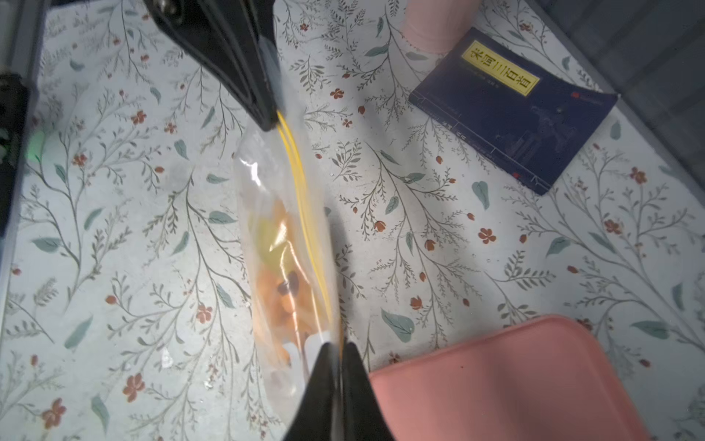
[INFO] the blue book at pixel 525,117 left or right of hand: right
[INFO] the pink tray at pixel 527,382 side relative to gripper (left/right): right
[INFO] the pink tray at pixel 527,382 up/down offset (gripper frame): down by 11.9 centimeters
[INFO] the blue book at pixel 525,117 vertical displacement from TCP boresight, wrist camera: up by 5.7 centimeters
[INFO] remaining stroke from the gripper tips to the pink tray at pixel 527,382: 6.5 centimeters
